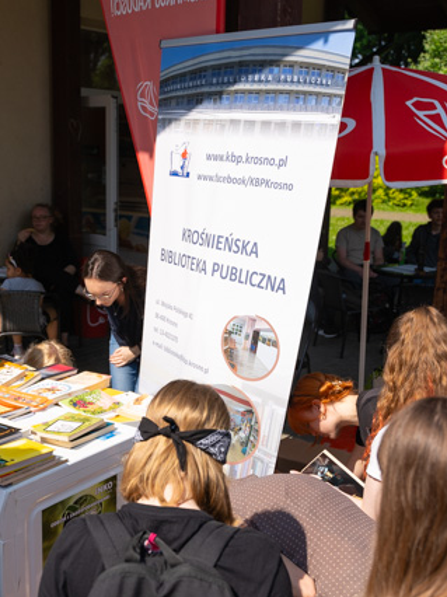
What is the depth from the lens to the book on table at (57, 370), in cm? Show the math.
Opposite edges: (39, 374), (76, 368)
Actual size across the line of sight ≈ 18.8 cm
Size in pixels = √((76 − 39)² + (374 − 368)²) = 37 px
Focal length ≈ 720 px
Depth = focal length × actual size ÷ size in pixels = 720 × 18.8 ÷ 37 = 365.8 cm
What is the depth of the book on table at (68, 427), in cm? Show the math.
Opposite edges: (31, 432), (115, 427)
Actual size across the line of sight ≈ 31.8 cm
Size in pixels = √((115 − 31)² + (432 − 427)²) = 84 px
Depth = focal length × actual size ÷ size in pixels = 720 × 31.8 ÷ 84 = 272.6 cm
